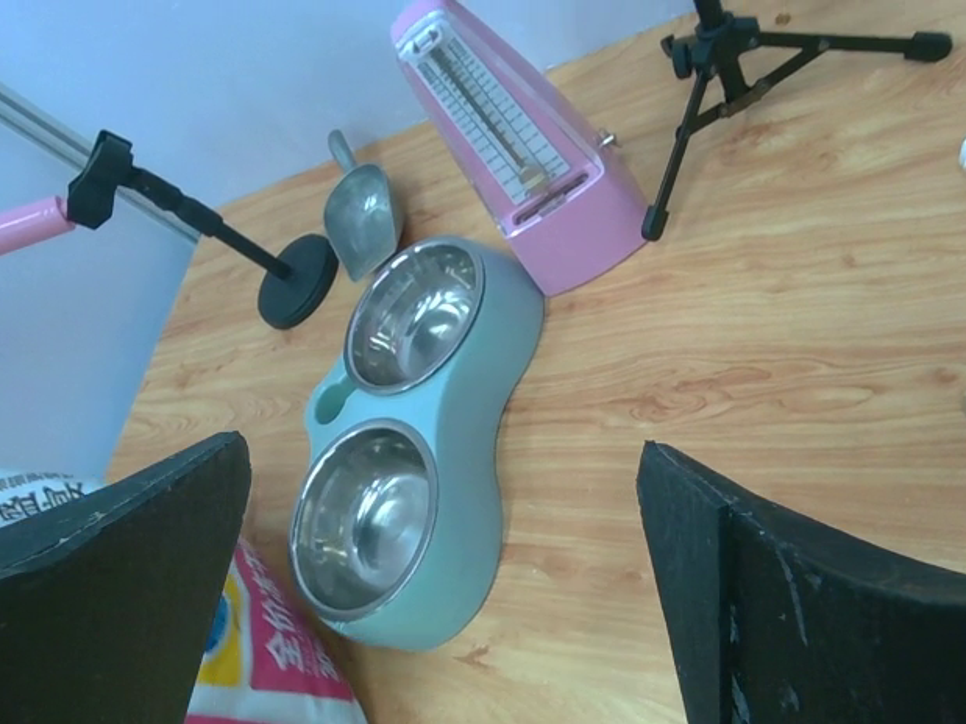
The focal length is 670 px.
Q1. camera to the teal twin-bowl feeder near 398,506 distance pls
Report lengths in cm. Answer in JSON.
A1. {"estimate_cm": 47.9}

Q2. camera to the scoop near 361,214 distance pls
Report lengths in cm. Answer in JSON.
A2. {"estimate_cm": 63.9}

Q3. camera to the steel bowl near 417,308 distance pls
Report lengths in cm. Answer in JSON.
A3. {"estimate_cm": 53.0}

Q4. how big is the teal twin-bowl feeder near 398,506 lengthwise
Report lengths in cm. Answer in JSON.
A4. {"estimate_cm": 28.7}

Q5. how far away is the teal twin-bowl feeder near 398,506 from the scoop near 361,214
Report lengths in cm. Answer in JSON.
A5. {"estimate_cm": 29.8}

